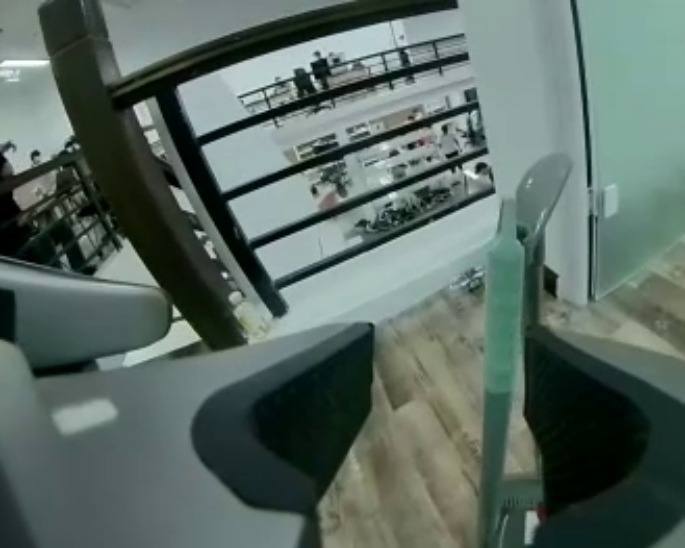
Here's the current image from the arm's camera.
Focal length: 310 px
Q1. In terms of distance to the camera, which is greater: the surface at (336, 290) or the surface at (650, 109)?
1. the surface at (650, 109)
2. the surface at (336, 290)
A1. 2

Q2. What depth does the camera see the surface at (654, 188) at?
1. 100.3 centimetres
2. 176.2 centimetres
3. 57.1 centimetres
4. 309.5 centimetres
A2. 3

Q3. From this vantage point, how far off is the surface at (617, 71)?
1. 57.6 centimetres
2. 19.3 centimetres
3. 40.0 centimetres
4. 27.8 centimetres
A3. 3

Q4. If I'm looking through this camera, how far away is the surface at (194, 138)?
1. 152.1 centimetres
2. 87.7 centimetres
3. 263.6 centimetres
A4. 2

Q5. Please compare the surface at (490, 73) and the surface at (523, 46) and say which is nearer to the camera.
1. the surface at (490, 73)
2. the surface at (523, 46)
A5. 2

